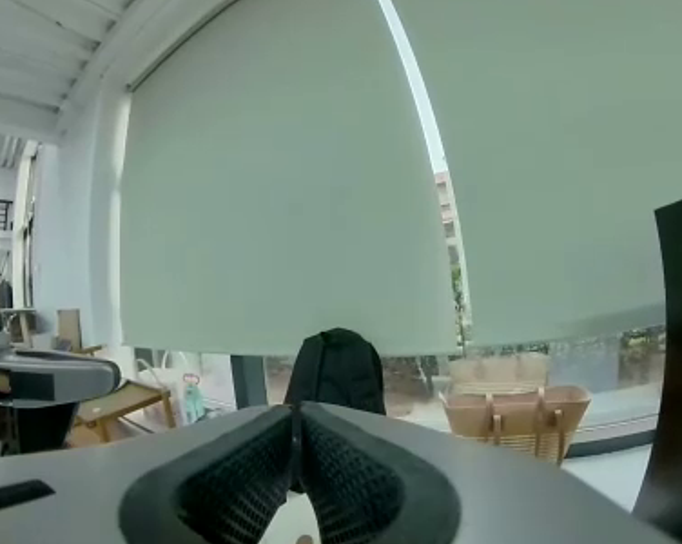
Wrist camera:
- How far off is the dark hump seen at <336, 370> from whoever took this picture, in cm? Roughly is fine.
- roughly 73 centimetres
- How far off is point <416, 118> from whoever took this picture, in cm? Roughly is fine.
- roughly 74 centimetres
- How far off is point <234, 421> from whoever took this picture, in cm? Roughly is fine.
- roughly 9 centimetres
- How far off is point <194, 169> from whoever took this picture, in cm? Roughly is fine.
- roughly 106 centimetres
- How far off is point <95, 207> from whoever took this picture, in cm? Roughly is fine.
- roughly 118 centimetres
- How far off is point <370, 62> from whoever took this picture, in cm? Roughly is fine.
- roughly 77 centimetres
